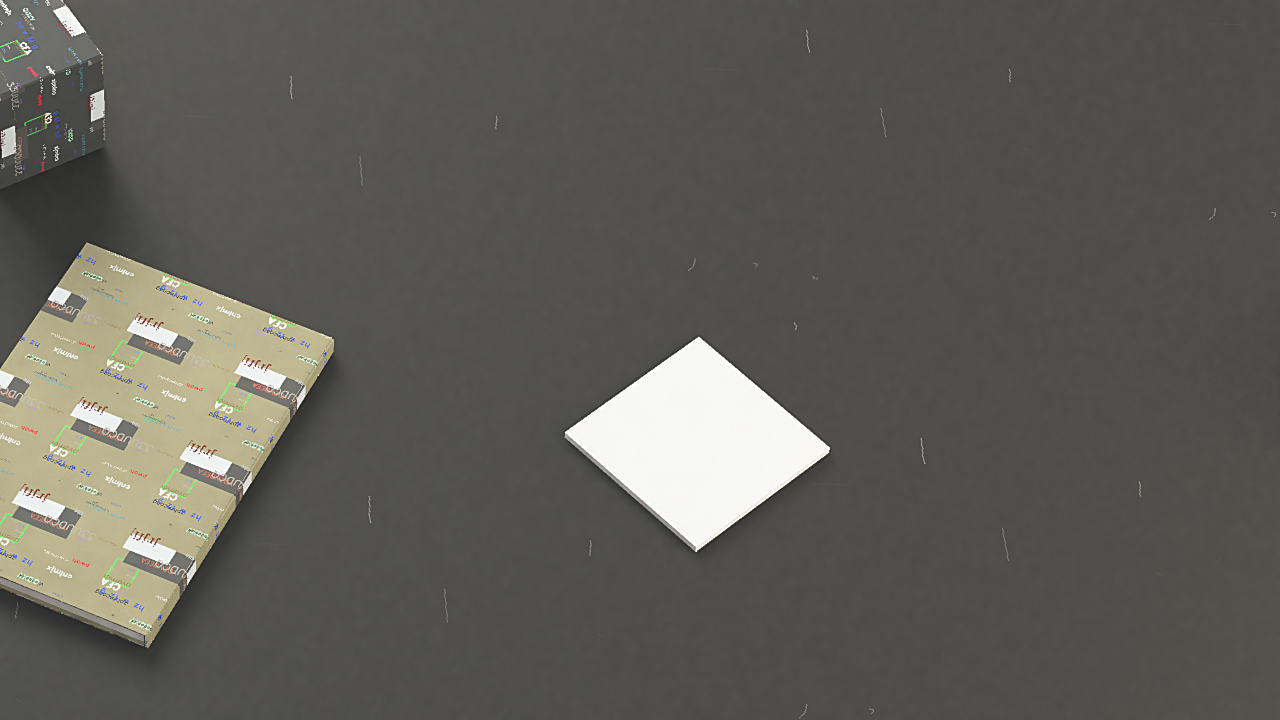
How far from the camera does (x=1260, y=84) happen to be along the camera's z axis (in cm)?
252.4

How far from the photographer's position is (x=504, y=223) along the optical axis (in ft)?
7.946

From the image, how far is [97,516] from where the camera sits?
227.0 cm

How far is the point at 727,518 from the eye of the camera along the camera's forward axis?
2.306 m

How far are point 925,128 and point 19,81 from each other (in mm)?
492

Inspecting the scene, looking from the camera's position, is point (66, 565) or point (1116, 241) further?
point (1116, 241)

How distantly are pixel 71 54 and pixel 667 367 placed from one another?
350 mm

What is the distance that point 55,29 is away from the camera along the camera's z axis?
2.386 m

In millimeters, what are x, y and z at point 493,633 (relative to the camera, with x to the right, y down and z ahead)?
(-72, 135, 2256)

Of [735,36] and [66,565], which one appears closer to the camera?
[66,565]

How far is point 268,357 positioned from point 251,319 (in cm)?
2.6

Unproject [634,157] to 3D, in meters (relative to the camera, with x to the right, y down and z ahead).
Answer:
(-0.003, -0.109, 2.458)

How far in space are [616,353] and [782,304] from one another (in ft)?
0.312

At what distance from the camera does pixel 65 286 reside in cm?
236.0

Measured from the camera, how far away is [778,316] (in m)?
2.396

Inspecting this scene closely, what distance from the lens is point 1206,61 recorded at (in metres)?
2.532
